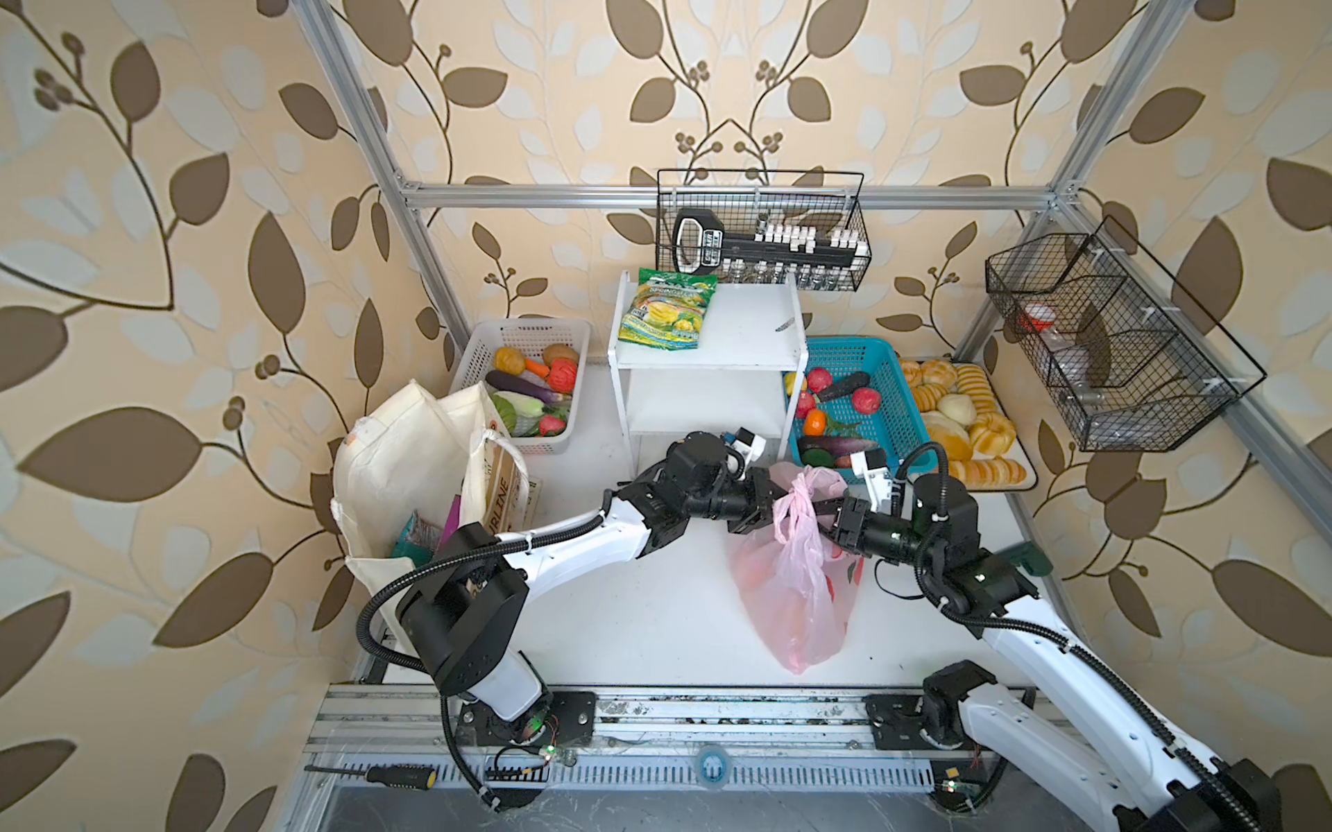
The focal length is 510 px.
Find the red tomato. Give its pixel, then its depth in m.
(562, 371), 1.093 m
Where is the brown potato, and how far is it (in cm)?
(514, 362), 114.0 cm
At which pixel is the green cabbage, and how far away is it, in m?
(509, 417), 1.037 m
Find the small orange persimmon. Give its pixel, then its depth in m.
(815, 419), 1.043 m
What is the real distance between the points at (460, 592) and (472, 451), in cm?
29.3
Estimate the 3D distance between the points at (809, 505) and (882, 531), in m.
0.096
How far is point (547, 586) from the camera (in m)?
0.493
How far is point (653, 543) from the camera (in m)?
0.620
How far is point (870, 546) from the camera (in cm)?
70.8
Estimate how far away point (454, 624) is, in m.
0.442
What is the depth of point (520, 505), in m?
0.820
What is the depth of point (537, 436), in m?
1.067
